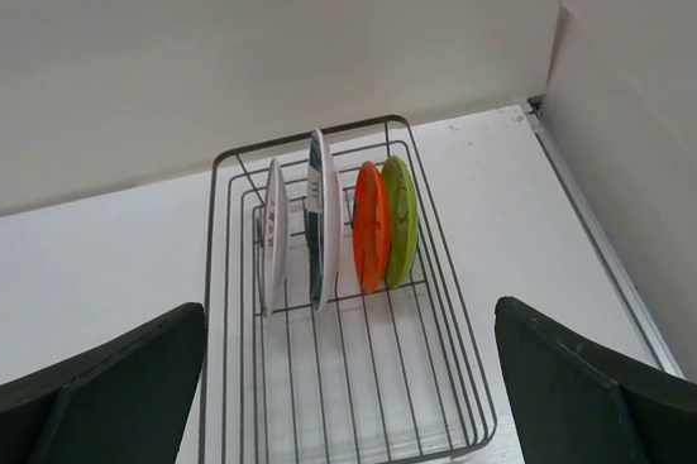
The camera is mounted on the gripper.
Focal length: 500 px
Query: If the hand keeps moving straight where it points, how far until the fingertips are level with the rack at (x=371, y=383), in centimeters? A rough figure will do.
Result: 15cm
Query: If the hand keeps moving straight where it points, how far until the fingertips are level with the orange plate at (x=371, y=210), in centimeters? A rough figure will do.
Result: 29cm
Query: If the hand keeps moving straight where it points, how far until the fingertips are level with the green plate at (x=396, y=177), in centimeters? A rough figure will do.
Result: 31cm
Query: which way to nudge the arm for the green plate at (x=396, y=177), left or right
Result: right
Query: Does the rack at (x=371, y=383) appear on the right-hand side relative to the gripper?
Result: yes
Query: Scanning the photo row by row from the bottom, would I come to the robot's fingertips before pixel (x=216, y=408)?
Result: no
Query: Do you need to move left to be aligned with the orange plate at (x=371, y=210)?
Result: no
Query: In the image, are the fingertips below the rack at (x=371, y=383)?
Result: no
